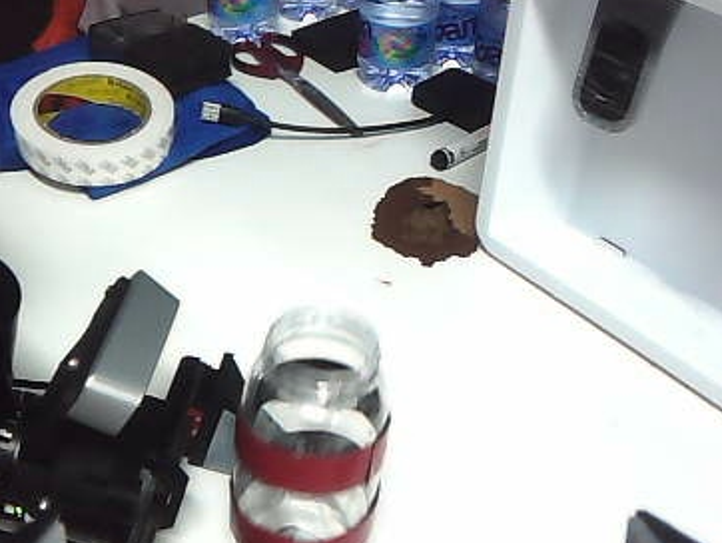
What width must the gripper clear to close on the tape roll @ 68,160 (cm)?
10.8 cm
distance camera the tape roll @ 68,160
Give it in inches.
24.7 in
